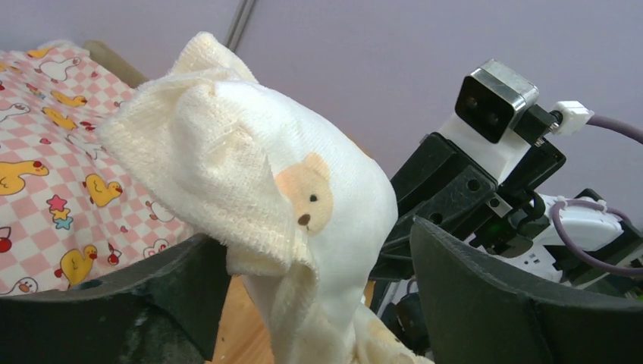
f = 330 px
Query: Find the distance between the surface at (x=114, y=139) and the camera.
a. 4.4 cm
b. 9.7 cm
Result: b.
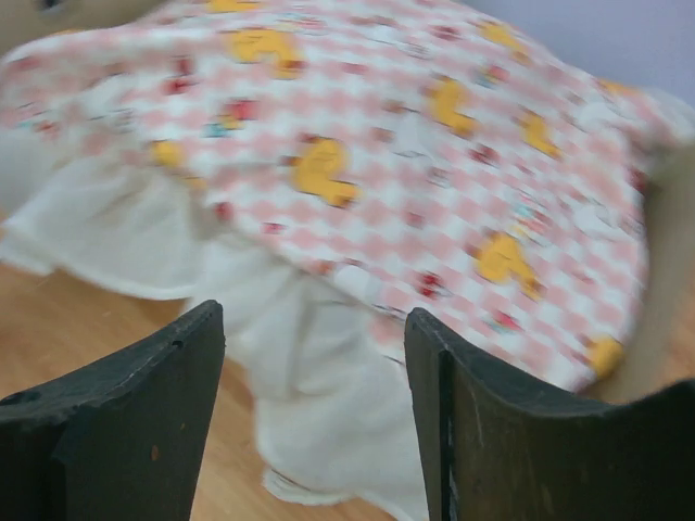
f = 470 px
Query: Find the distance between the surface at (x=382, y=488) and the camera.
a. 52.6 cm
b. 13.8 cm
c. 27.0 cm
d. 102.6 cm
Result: c.
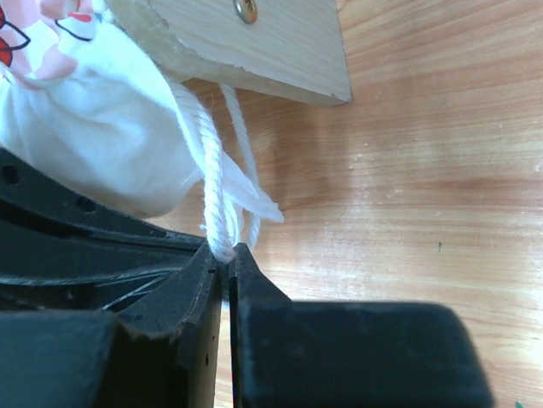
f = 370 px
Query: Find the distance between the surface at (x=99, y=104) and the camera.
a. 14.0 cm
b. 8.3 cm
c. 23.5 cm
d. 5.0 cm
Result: a.
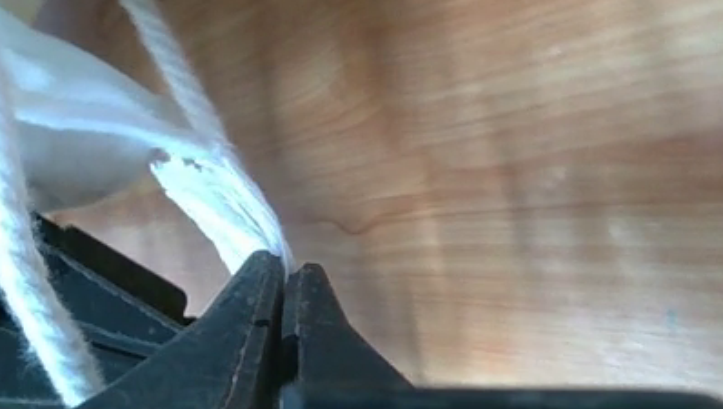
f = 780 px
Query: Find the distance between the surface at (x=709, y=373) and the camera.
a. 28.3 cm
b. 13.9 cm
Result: b.
